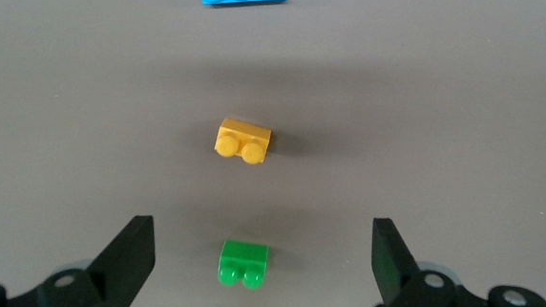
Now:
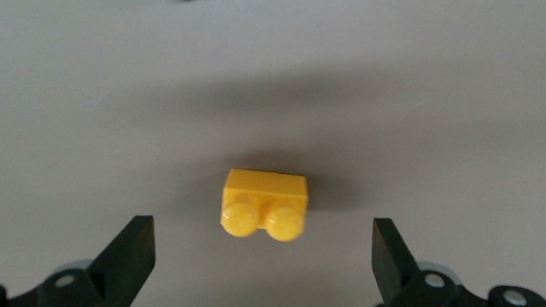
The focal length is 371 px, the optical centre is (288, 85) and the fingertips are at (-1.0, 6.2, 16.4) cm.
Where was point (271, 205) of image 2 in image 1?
[246, 142]
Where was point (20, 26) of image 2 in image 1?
[108, 6]
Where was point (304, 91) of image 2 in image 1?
[280, 75]
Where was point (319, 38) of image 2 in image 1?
[294, 44]
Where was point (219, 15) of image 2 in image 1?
[233, 21]
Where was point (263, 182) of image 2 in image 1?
[244, 128]
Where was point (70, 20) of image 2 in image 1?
[139, 8]
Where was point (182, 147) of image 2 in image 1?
[197, 99]
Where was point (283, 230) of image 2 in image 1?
[251, 156]
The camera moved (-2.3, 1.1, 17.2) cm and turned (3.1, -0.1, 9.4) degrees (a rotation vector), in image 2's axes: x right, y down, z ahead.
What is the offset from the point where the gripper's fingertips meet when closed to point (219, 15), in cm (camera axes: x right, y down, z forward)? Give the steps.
In image 1: (233, 21)
Lens distortion: small
Without the rotation = (233, 21) rotated by (-3.1, 0.1, -9.4) degrees = (226, 51)
Parallax in y = 51 - 15 = 36 px
Pixels from centre = 51 - 85 = -34 px
Depth = (focal length * move down - pixels from centre * move ahead) / parallax = (371 * 1.1 - (-34) * 17.2) / 36 = (408.1 - (-584.8)) / 36 = 992.9 / 36 = 27.6 cm
Right of the camera = (x - centre x) * depth / focal length = (219 - 288) * 27.6 / 371 = -5.1 cm
Down from the camera = (y - centre y) * depth / focal length = (15 - 85) * 27.6 / 371 = -5.2 cm
From the fingertips = (right, down, depth) - fingertips = (-5.1, -5.2, 27.6) - (-1.0, 6.2, 16.4) = (-4.1, -11.4, 11.2) cm
Is that point where the fingertips would close? no
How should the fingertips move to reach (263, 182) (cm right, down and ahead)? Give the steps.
In image 1: (244, 128)
Lens distortion: small
Without the rotation = (244, 128) rotated by (-3.1, 0.1, -9.4) degrees = (254, 155)
Parallax in y = 155 - 182 = -27 px
Pixels from centre = 155 - 85 = 70 px
Depth = (focal length * move down - pixels from centre * move ahead) / parallax = (371 * 1.1 - 70 * 17.2) / (-27) = (408.1 - 1204) / (-27) = -795.9 / (-27) = 29.5 cm
Right of the camera = (x - centre x) * depth / focal length = (263 - 288) * 29.5 / 371 = -2.0 cm
Down from the camera = (y - centre y) * depth / focal length = (182 - 85) * 29.5 / 371 = 7.7 cm
From the fingertips = (right, down, depth) - fingertips = (-2.0, 7.7, 29.5) - (-1.0, 6.2, 16.4) = (-1.0, 1.5, 13.1) cm
Is that point where the fingertips would close? no
